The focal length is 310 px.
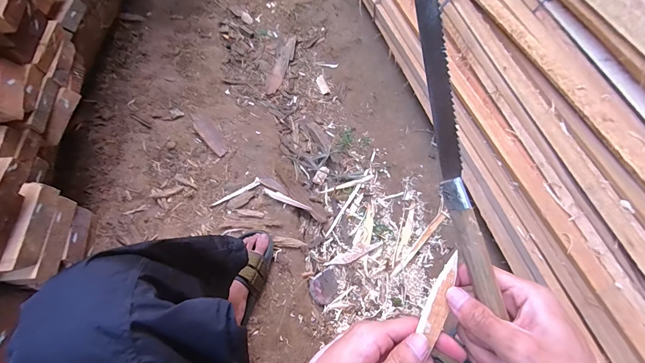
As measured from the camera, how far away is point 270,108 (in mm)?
1014

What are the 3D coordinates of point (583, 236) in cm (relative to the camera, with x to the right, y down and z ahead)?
(46.3, 9.7, 55.7)

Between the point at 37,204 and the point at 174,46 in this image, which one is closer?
the point at 37,204

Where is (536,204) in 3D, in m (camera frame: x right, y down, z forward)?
(0.405, 0.043, 0.595)

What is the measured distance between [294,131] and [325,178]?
0.636 feet

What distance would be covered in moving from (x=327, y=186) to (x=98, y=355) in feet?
2.299

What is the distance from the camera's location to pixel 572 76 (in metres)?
0.595

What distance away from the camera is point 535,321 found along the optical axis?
0.767 feet

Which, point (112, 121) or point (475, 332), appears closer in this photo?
point (475, 332)

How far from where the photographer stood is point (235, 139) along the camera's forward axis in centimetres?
90.7

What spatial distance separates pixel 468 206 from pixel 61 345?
327 mm

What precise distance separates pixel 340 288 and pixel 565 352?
604 millimetres

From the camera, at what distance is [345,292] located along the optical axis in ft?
2.571

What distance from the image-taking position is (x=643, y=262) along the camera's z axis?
48.0 centimetres

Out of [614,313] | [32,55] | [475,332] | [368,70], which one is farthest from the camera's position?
[368,70]

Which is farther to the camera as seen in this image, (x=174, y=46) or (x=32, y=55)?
(x=174, y=46)

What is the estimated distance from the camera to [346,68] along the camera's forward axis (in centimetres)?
107.8

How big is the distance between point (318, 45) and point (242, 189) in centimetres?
65.4

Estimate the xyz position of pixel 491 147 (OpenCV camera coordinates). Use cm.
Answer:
(36.6, -7.3, 67.8)

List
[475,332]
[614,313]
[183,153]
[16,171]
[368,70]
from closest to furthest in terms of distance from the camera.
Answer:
[475,332] < [16,171] < [614,313] < [183,153] < [368,70]

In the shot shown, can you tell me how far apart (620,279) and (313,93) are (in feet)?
2.919

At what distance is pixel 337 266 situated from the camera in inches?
31.60

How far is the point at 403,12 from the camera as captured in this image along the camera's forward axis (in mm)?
872
